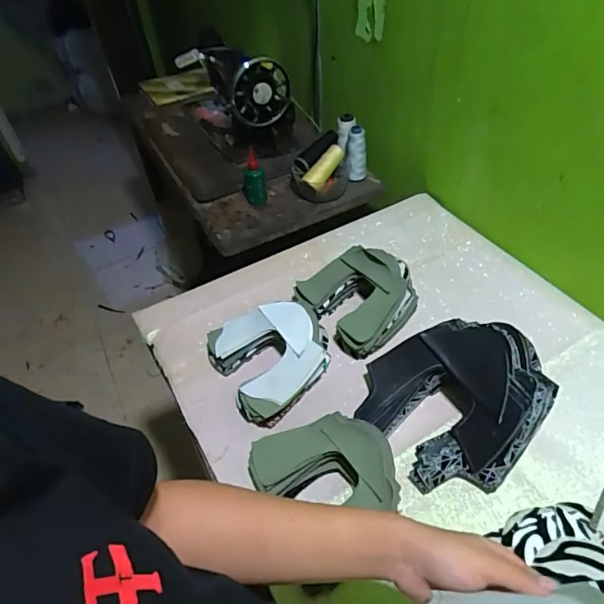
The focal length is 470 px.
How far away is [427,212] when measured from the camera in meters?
0.920

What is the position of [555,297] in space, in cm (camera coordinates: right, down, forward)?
(40.3, -0.7, 74.2)

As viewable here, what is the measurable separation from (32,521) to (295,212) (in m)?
0.855

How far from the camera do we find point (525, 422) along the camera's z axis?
0.526 meters

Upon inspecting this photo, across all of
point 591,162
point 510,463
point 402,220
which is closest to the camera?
point 510,463

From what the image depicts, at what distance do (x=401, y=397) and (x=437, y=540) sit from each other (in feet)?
0.874

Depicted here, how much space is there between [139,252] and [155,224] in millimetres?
271

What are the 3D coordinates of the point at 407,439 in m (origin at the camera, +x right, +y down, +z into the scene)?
(0.138, 0.180, 0.611)

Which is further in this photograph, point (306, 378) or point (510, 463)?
point (306, 378)

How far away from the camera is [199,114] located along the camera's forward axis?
123.5 cm

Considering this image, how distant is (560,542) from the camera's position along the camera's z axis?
0.489 m

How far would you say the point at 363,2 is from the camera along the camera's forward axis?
2.808 ft

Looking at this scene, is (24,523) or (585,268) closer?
(24,523)

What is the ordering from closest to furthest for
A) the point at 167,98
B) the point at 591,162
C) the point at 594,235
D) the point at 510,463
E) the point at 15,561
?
the point at 15,561
the point at 510,463
the point at 591,162
the point at 594,235
the point at 167,98

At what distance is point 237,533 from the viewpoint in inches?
14.06

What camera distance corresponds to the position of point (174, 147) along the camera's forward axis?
3.673 ft

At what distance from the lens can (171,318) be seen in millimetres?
761

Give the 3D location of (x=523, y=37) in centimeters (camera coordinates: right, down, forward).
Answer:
(32.2, -38.4, 67.6)

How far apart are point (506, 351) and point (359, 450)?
21.2 centimetres

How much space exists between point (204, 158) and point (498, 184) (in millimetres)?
598

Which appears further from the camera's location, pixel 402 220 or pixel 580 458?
pixel 402 220

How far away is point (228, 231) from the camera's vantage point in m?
0.927

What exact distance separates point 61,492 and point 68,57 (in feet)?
8.922
